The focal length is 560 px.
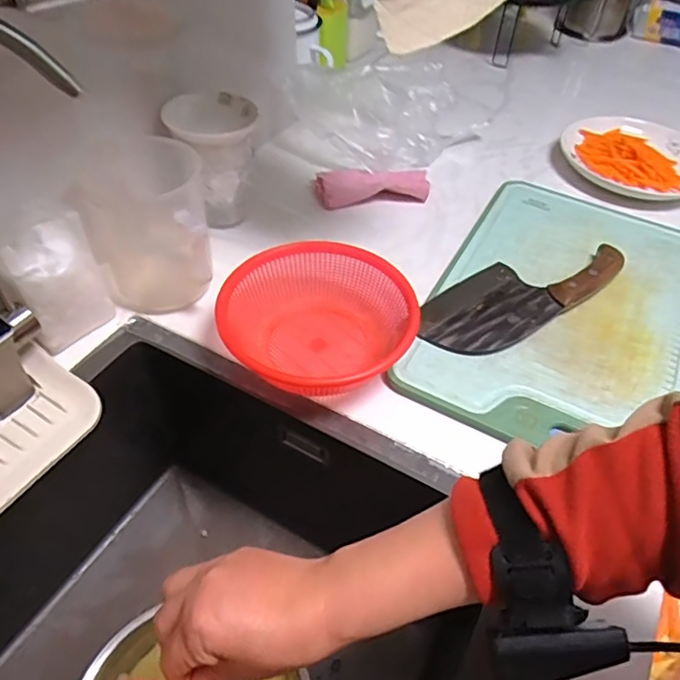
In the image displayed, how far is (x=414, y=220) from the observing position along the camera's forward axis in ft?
2.371

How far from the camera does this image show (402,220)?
715mm

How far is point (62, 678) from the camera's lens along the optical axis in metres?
0.538

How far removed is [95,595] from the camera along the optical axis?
59.6cm

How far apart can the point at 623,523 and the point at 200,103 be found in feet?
1.855

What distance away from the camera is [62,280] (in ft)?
1.606

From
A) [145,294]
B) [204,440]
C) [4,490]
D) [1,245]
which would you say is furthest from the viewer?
[204,440]

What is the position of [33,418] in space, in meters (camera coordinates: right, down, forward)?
(-0.260, 0.067, 0.475)

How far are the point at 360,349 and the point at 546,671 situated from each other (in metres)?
0.322

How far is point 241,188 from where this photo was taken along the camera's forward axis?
0.643 meters

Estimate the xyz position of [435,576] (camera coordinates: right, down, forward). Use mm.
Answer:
(50, 125, 297)

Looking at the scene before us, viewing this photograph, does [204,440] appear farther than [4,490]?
Yes

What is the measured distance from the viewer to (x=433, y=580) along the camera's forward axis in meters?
0.297

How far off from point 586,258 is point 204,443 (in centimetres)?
50.3

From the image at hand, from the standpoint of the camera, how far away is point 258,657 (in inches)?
11.75

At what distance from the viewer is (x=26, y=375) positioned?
19.17 inches

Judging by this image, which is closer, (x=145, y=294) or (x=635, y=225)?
(x=145, y=294)

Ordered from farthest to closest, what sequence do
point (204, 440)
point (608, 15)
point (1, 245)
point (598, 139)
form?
point (608, 15), point (598, 139), point (204, 440), point (1, 245)

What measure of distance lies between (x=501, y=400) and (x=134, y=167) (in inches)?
16.17

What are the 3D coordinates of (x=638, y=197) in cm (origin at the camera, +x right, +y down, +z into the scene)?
(42.0, -20.1, 78.8)

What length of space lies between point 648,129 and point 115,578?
101.3 centimetres

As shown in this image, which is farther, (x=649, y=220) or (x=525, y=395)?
(x=649, y=220)

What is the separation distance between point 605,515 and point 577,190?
649mm
